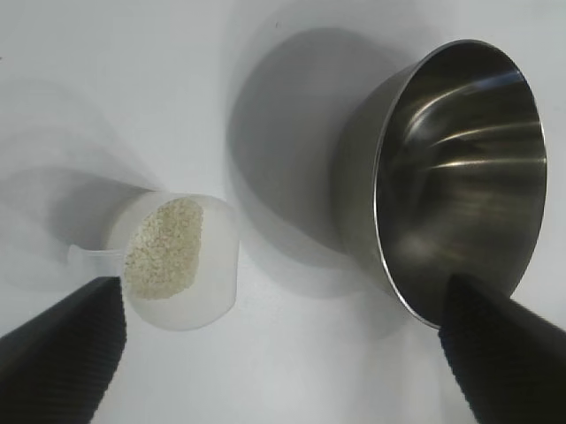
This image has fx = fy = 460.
### What distance separates the spot at column 422, row 279 from the camera? A rough figure will do.
approximately 367 millimetres

### What is the direct line distance between the spot at column 34, row 171 and the spot at column 279, row 237? A rough figure will do.
approximately 182 millimetres

### How far off is the spot at column 422, row 279 from the scoop at column 178, row 260? A rough figure will do.
approximately 195 millimetres

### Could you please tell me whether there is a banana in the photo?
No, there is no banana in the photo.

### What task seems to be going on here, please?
Pouring grains into a container

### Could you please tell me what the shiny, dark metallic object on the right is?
It is a metal bowl.

### distance camera the scoop at column 178, row 260
A rough figure will do.
approximately 288 millimetres

